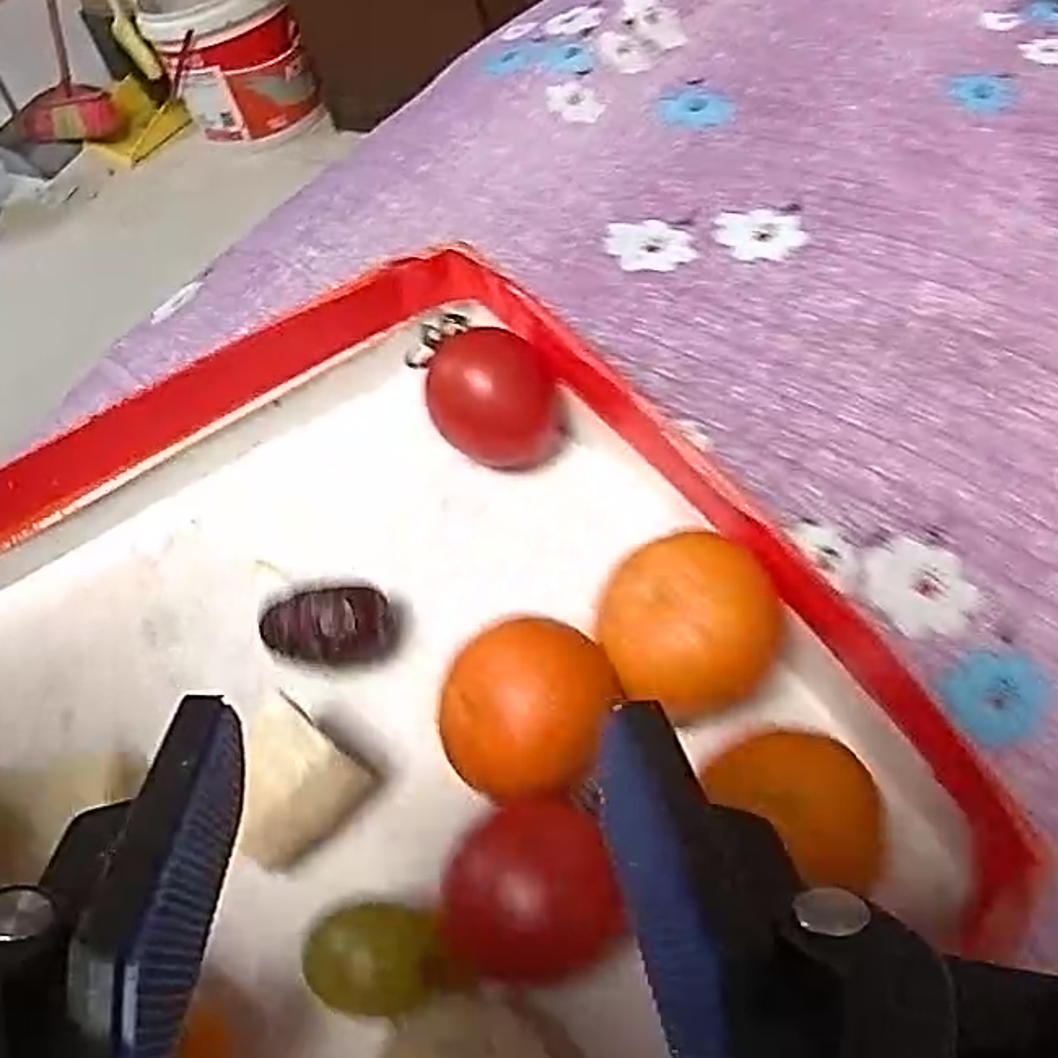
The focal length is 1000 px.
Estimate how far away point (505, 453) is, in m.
0.225
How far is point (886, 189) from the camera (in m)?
0.265
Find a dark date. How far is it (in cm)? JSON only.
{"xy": [347, 620], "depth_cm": 20.0}
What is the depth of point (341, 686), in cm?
20.6
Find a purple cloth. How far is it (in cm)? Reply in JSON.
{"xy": [943, 259], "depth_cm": 24.2}
